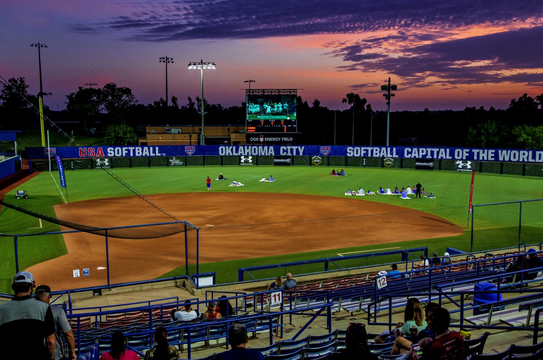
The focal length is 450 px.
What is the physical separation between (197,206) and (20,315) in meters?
34.4

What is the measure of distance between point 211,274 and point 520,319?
12.1 m

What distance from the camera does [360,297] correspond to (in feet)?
46.1

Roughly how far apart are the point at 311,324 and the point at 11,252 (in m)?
20.5

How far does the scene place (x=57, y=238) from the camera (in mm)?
28719

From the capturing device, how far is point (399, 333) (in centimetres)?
709

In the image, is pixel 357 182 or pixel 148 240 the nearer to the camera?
pixel 148 240

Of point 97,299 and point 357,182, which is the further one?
point 357,182

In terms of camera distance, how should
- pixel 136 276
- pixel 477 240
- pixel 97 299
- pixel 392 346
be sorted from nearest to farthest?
1. pixel 392 346
2. pixel 97 299
3. pixel 136 276
4. pixel 477 240

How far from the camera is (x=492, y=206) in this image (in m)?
38.8

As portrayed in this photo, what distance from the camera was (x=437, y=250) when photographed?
25.4m

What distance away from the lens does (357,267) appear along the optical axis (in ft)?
72.6

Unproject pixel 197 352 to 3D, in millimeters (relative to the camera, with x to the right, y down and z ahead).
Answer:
(-1683, 3952, 10227)

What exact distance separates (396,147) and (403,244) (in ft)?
146

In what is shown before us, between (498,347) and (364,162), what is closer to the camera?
(498,347)

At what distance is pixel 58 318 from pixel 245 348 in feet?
7.82

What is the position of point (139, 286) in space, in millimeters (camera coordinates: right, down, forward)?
(-5749, 4609, 19406)

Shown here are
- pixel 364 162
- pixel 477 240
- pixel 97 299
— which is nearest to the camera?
pixel 97 299

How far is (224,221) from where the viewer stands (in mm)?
33531

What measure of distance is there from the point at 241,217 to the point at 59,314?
1152 inches

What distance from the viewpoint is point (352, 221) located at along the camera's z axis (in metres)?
33.8

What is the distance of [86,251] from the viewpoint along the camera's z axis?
83.8 ft

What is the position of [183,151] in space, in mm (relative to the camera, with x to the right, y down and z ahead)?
(-14257, -4631, 72000)
